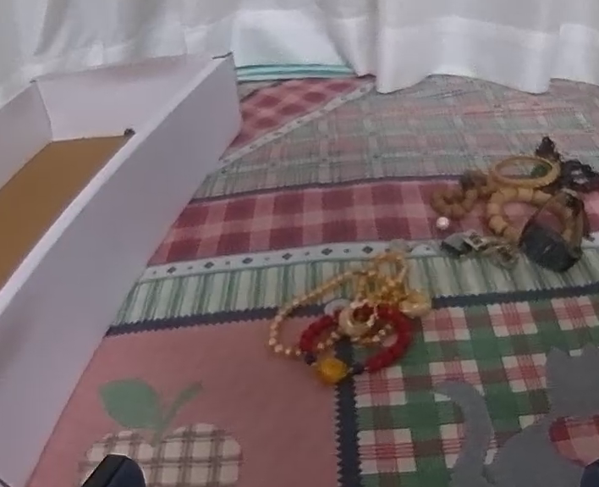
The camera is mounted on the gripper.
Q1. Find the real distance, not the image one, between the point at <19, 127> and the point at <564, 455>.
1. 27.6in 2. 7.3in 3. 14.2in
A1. 1

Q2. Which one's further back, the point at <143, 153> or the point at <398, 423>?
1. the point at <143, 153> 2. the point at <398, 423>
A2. 1

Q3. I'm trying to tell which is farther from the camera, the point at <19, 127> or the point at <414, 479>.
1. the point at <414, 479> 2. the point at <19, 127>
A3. 2

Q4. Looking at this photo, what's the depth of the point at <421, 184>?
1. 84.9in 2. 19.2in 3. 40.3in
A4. 2

